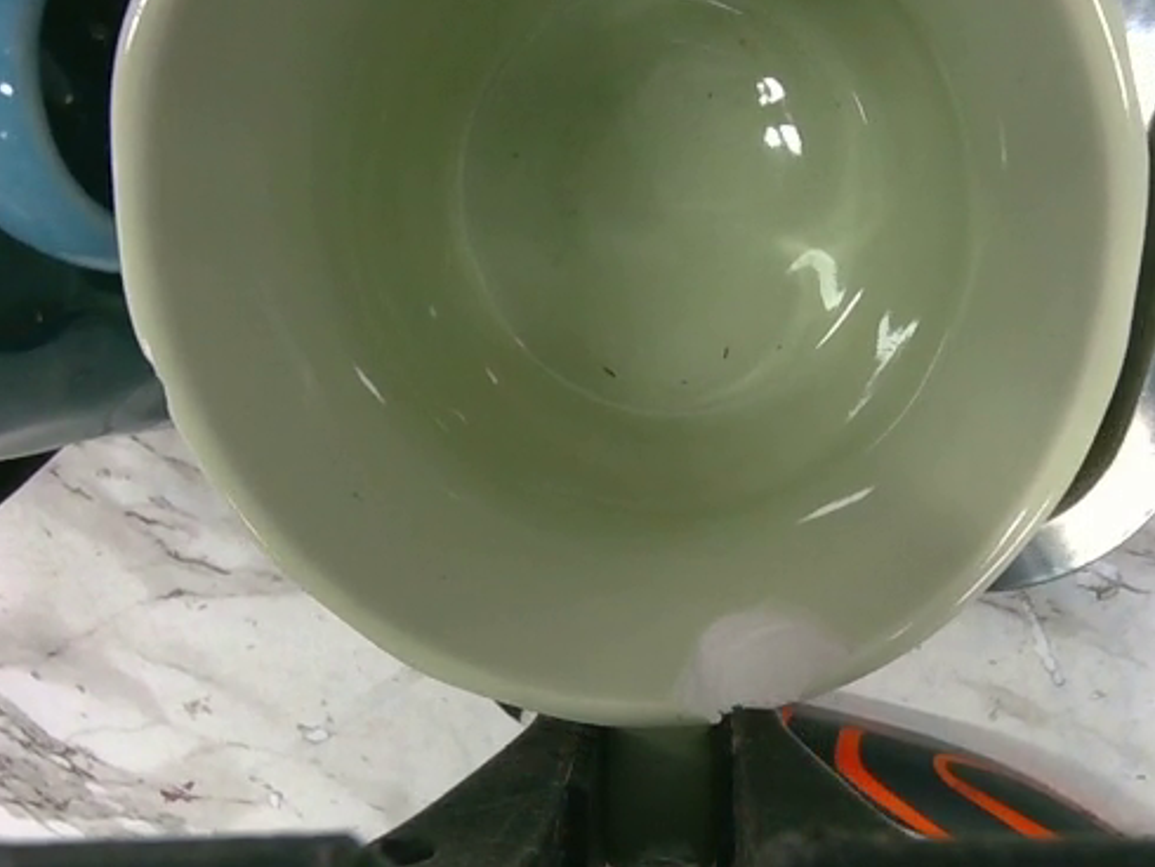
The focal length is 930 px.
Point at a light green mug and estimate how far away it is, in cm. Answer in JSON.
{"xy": [642, 340], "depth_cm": 15.8}
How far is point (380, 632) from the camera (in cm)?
9.4
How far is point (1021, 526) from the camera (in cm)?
9.7
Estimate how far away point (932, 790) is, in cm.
18.3
